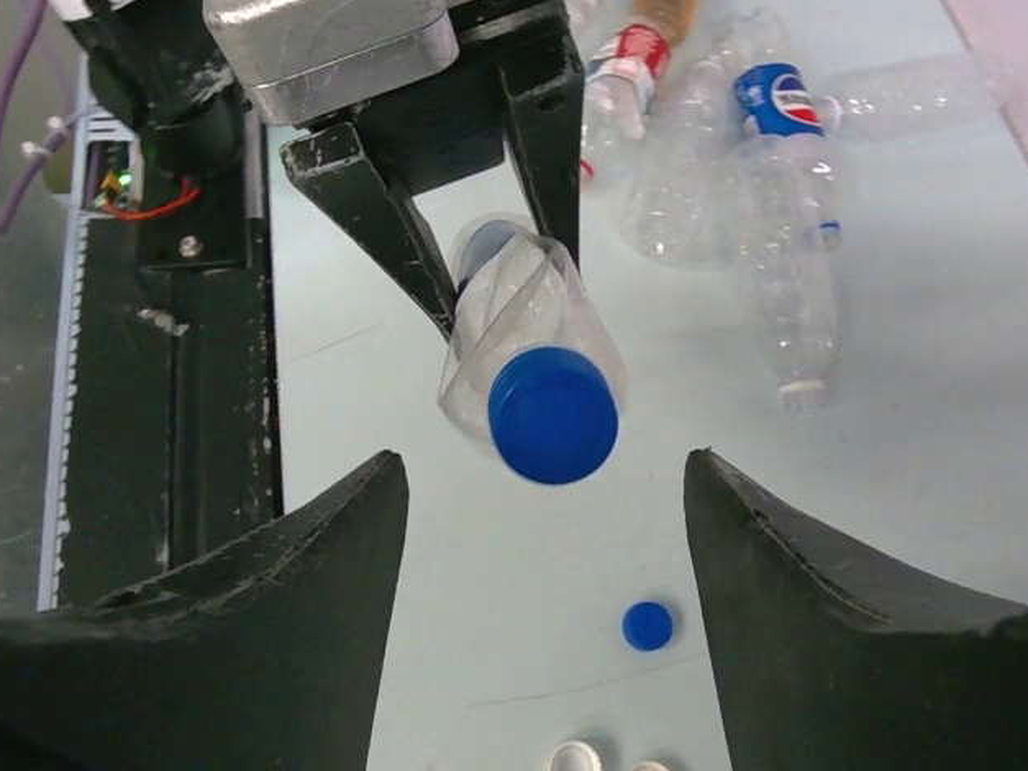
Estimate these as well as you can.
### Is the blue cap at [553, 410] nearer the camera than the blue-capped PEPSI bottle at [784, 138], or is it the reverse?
Of the blue-capped PEPSI bottle at [784, 138] and the blue cap at [553, 410], the one nearer the lens is the blue cap.

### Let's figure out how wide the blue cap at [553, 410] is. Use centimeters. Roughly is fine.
In reality, the blue cap at [553, 410] is 3 cm wide.

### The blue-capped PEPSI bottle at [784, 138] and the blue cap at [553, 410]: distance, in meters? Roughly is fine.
The vector from the blue-capped PEPSI bottle at [784, 138] to the blue cap at [553, 410] has a length of 0.51 m.

